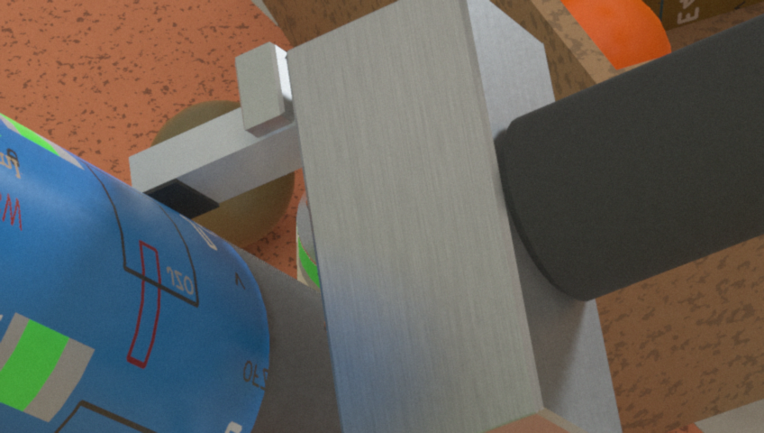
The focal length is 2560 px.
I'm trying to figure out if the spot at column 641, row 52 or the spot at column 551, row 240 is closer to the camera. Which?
spot at column 551, row 240
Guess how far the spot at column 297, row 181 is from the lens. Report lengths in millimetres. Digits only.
1004
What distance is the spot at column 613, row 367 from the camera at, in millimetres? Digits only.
871
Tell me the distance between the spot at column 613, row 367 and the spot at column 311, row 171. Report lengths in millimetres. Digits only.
265
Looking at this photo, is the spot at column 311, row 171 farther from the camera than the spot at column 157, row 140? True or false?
False.
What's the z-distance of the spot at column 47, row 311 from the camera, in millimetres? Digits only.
577
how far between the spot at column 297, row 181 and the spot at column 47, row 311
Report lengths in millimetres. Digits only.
431
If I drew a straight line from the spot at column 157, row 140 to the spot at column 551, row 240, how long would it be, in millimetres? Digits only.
379
